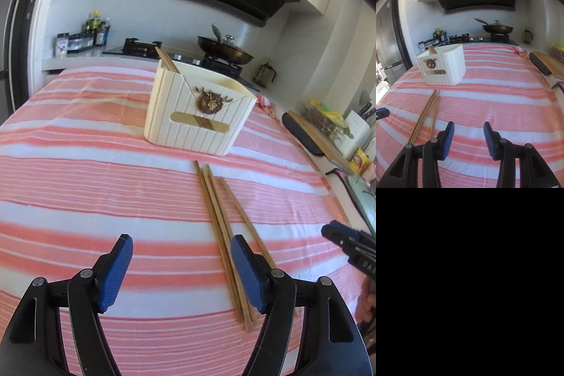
Query: camera to the cream holder at (x=197, y=116) longer than camera to the striped cloth at (x=66, y=188)? (yes/no)
Result: Yes
Query: What depth would a depth sensor at the camera report for the point at (x=138, y=179)? I need it in millimetres.
Result: 226 millimeters
Query: Give me the depth of the point at (x=244, y=216). I need it in millimetres.
Result: 235 millimeters
Query: Compute the norm of the vector from the striped cloth at (x=66, y=188) to the cream holder at (x=197, y=116). I need it in millimetres.
Result: 207 millimeters
Query: Quick one: depth of the point at (x=126, y=72)? I need it in millimetres.
Result: 499 millimeters
Query: i need the depth for the point at (x=107, y=287)
I need it in millimetres.
Result: 67 millimeters
